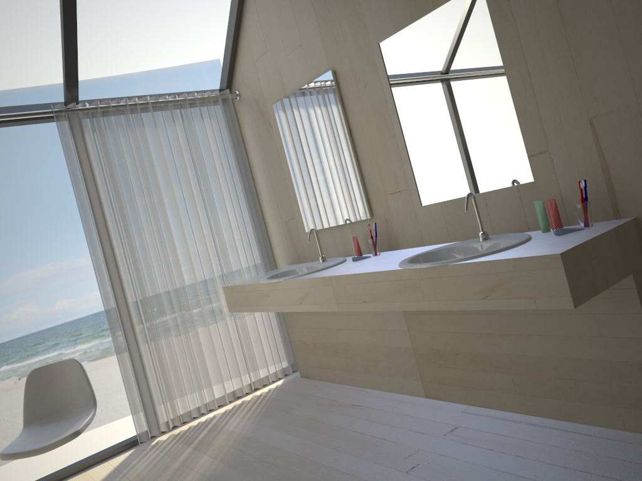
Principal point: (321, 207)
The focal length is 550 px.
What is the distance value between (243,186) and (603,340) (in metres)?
2.52

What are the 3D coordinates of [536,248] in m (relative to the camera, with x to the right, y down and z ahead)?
(0.74, 0.14, 1.91)

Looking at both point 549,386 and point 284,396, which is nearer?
point 549,386

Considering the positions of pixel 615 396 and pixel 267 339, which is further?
pixel 267 339

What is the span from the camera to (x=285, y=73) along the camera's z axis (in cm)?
352

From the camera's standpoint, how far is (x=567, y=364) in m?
2.21

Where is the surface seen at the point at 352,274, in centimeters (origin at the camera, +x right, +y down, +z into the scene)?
(14, 31, 253)

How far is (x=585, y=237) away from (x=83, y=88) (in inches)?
524

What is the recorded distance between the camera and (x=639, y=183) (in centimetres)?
199

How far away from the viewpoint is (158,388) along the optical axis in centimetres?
337

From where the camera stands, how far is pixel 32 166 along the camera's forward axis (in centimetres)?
1250

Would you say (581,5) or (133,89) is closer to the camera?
(581,5)

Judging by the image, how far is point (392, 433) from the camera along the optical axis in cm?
258

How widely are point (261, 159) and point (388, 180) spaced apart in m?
1.26

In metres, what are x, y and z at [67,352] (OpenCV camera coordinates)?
(-5.64, 3.24, 12.34)

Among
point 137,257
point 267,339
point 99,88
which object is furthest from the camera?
point 99,88

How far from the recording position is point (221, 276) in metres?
3.72

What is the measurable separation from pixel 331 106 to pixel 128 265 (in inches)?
61.6

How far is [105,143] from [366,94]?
1651 millimetres

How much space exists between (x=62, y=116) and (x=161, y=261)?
1050 mm

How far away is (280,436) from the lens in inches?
115

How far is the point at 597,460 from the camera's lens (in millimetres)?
1936

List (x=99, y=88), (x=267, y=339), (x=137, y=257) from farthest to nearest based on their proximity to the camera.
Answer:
1. (x=99, y=88)
2. (x=267, y=339)
3. (x=137, y=257)
